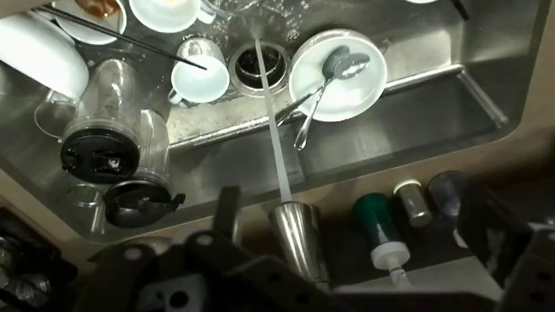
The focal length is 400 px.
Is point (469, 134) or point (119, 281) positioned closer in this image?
point (119, 281)

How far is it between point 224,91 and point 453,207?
0.42m

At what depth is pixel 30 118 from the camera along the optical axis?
0.68 meters

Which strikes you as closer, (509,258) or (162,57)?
(509,258)

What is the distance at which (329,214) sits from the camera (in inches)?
28.02

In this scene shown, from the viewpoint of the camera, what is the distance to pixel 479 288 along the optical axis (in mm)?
658

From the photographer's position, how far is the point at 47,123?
2.261ft

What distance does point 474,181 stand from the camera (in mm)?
659

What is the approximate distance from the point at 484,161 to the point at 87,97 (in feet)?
2.06

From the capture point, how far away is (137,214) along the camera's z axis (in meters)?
0.64

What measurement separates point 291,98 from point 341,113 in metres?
0.09

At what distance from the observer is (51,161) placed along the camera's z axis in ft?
2.23

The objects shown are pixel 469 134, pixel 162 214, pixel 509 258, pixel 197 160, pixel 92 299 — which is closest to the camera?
pixel 92 299

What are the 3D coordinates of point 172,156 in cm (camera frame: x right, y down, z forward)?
(-20.1, 0.1, 77.5)

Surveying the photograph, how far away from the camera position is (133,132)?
598mm

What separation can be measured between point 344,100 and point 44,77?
18.29 inches

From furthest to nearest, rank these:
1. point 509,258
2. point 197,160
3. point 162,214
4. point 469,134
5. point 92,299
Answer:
point 197,160
point 162,214
point 469,134
point 509,258
point 92,299

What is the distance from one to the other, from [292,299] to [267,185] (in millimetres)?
606

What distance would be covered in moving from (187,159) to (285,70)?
256mm

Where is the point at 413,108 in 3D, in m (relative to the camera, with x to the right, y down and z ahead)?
(0.224, -0.078, 0.668)

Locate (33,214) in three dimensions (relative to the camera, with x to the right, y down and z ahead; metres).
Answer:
(-0.381, 0.092, 0.631)

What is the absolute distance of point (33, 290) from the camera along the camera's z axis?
64.0 cm

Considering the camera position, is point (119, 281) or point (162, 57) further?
point (162, 57)
